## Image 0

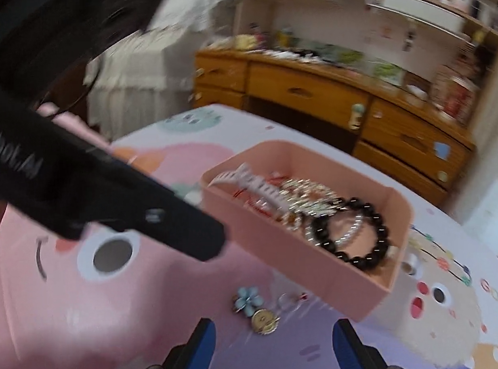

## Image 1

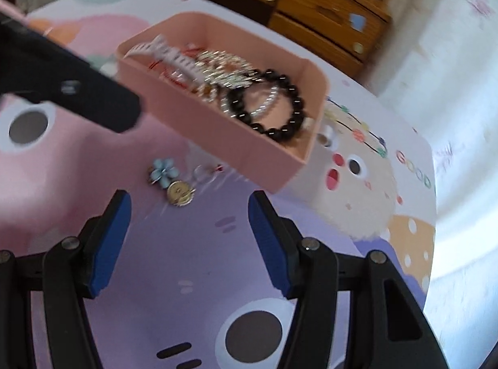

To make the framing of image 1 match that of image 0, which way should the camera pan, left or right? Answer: left
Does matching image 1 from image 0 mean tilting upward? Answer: no
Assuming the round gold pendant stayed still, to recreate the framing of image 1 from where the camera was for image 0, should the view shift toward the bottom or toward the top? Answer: toward the bottom
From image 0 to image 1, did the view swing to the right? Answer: yes
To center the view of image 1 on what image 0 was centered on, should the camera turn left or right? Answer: left
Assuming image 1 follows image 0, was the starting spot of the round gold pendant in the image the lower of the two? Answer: yes
